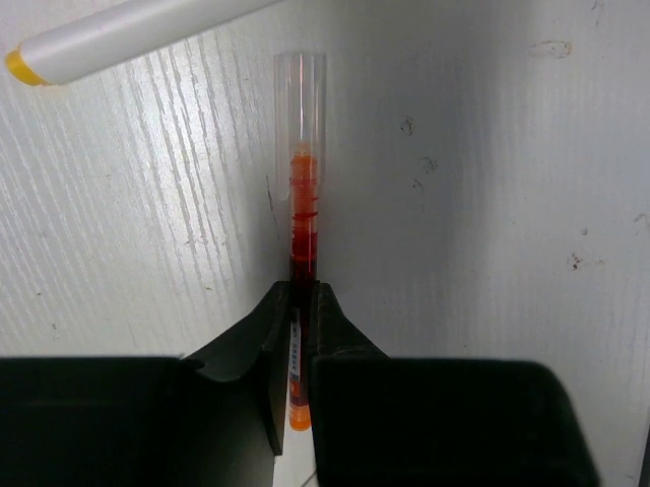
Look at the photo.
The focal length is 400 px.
the surface at 125,319 depth estimate - 150 millimetres
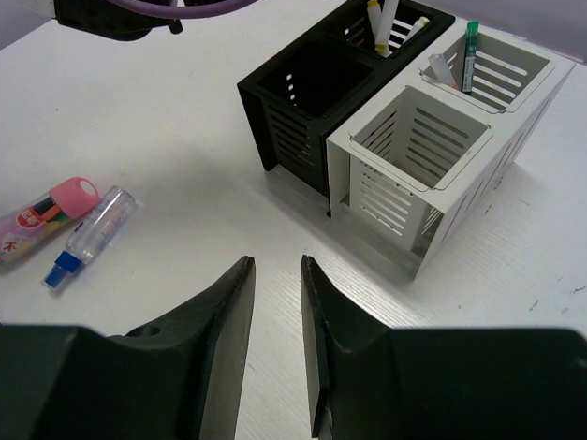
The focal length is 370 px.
the surface at 123,139 depth estimate - 507 millimetres
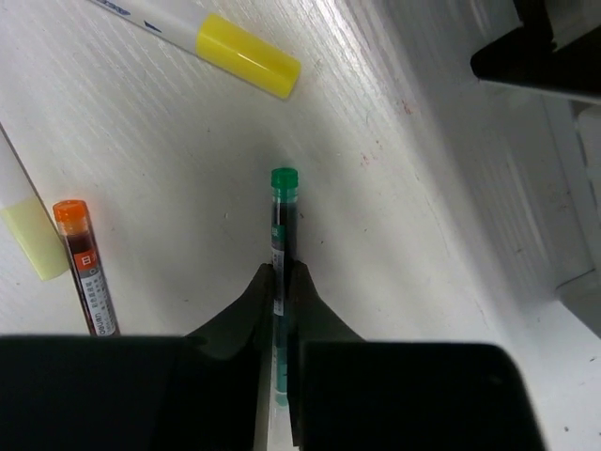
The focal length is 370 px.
the surface at 193,131 depth estimate - 124 millimetres
